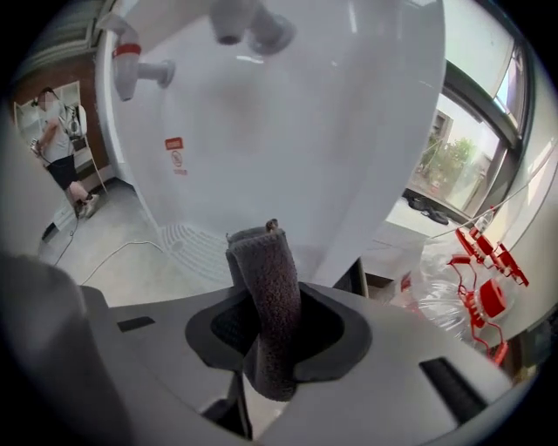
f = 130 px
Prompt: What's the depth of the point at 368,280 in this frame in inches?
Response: 21.6 in

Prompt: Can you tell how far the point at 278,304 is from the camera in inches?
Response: 2.9 in

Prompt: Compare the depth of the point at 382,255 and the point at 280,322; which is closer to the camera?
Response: the point at 280,322

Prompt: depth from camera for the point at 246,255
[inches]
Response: 2.8 in

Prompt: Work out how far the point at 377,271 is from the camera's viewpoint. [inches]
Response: 19.7 in

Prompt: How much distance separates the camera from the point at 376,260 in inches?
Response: 18.6 in

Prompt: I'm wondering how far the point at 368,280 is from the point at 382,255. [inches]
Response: 7.3 in

